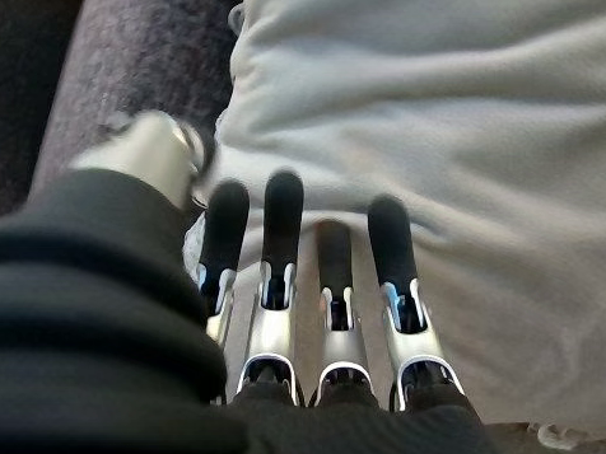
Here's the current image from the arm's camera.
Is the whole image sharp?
No, the thumb is blurred

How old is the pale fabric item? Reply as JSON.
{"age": null, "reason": "can't tell from the photo"}

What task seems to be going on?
Reaching for or pressing a cushion

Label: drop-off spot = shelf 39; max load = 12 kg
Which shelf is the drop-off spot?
Shelf 39

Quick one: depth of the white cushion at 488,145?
0.140 meters.

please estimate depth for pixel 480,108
0.141 meters.

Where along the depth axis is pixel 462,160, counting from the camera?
0.141 meters.

